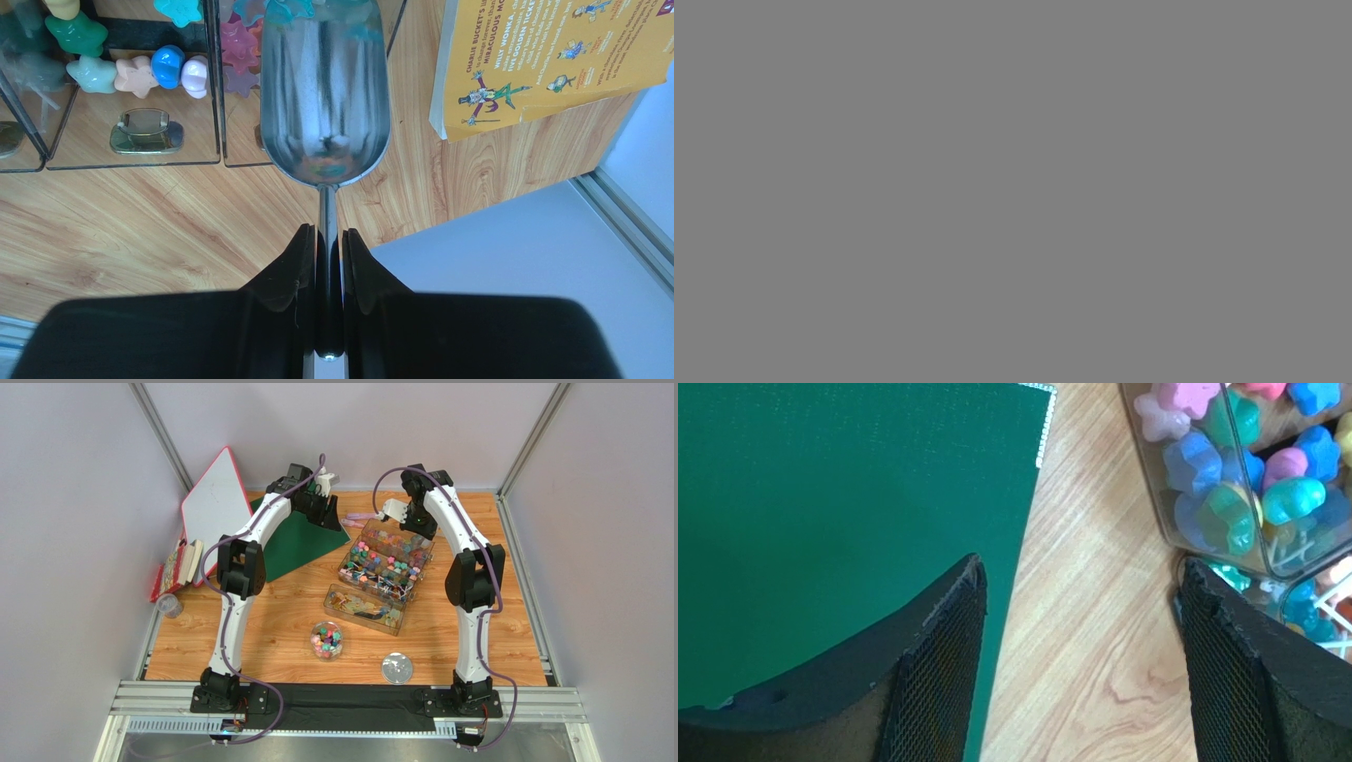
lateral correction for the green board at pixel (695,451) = left
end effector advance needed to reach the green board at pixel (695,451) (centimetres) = 3.3
